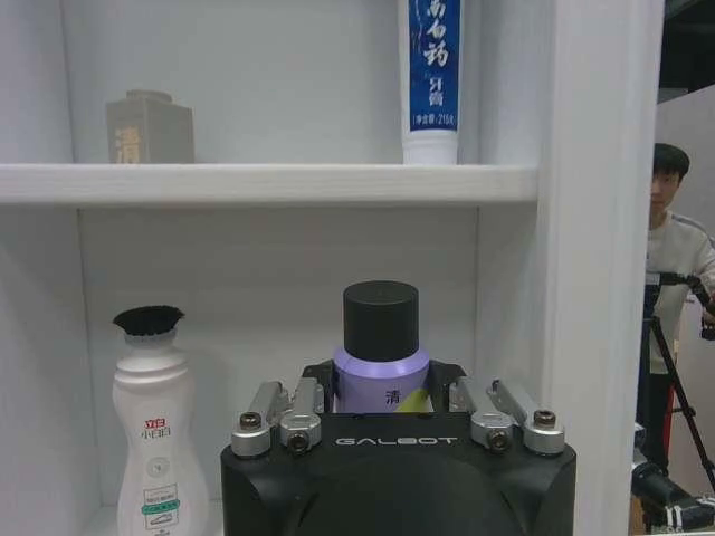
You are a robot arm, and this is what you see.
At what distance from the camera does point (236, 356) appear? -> Approx. 30.4 cm
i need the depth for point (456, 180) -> Approx. 21.1 cm
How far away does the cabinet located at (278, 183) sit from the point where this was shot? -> Approx. 20.4 cm
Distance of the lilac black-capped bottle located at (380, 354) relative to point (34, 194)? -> Approx. 17.1 cm
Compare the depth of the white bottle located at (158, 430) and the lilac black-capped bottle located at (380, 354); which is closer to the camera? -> The lilac black-capped bottle
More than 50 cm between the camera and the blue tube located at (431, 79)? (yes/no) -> No
